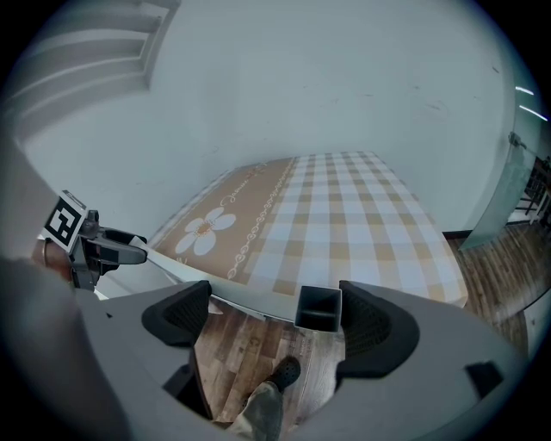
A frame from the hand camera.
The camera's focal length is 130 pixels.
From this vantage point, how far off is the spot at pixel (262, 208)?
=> Approximately 32.5 centimetres.
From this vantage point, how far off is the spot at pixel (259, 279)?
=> Depth: 18.4 centimetres.
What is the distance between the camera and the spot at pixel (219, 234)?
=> It's 28.8 centimetres away.
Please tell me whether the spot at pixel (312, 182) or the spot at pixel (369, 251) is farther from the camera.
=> The spot at pixel (312, 182) is farther.
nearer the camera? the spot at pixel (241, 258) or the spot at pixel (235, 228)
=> The spot at pixel (241, 258), I think.
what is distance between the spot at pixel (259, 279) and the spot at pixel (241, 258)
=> Best guess: 5.6 centimetres.
